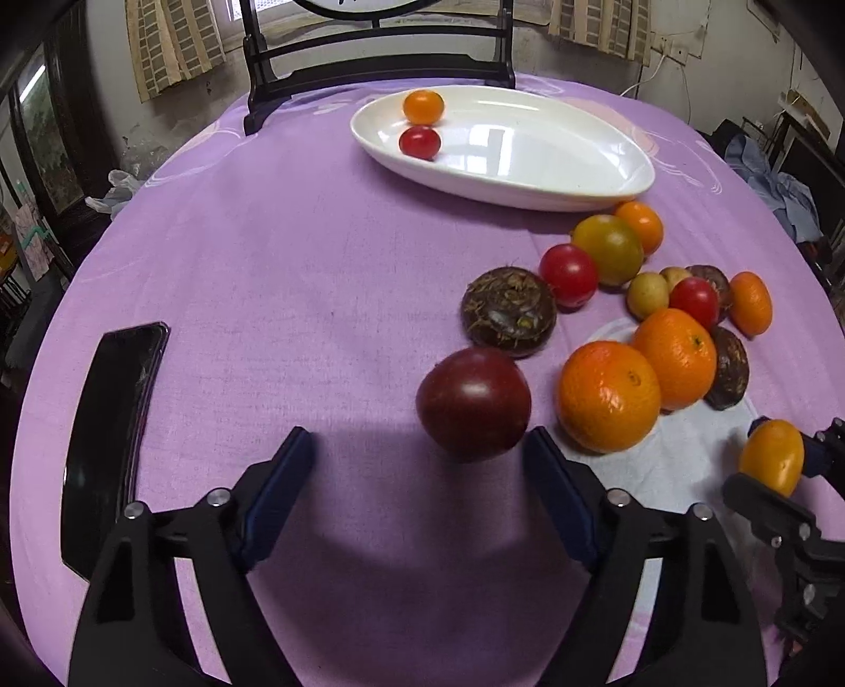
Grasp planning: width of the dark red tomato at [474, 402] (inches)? 1.4 inches
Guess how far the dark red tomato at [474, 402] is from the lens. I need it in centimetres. 9.2 centimetres
